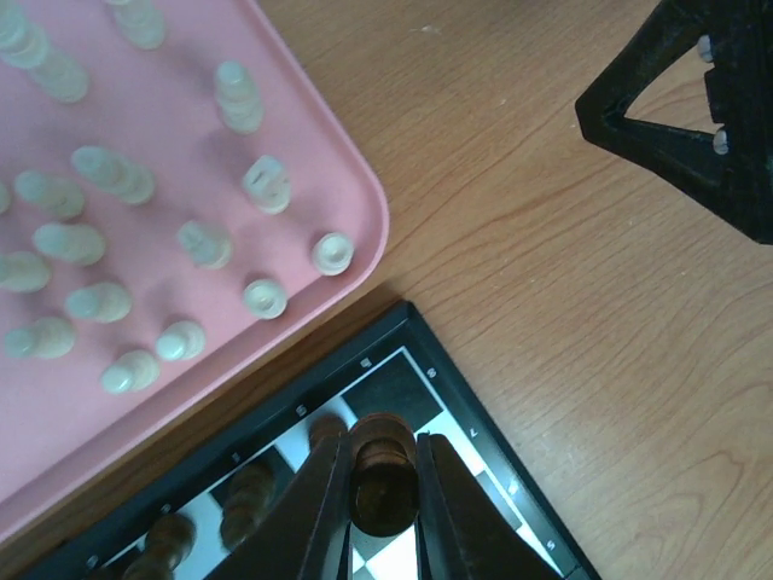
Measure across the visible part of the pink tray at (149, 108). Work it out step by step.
Actual span ≈ 12.7 cm
Edge pixels: (54, 270), (371, 270)
Span in the image = 371 − 54 = 317 px
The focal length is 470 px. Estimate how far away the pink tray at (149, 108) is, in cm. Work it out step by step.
Distance = focal length × actual span / span in the image = 470 × 12.7 / 317 = 18.8 cm
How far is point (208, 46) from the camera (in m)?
0.196
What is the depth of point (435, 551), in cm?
6.7
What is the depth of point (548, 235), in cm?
22.3
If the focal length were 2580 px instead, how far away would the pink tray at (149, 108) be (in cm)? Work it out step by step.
Distance = focal length × actual span / span in the image = 2580 × 12.7 / 317 = 103.4 cm
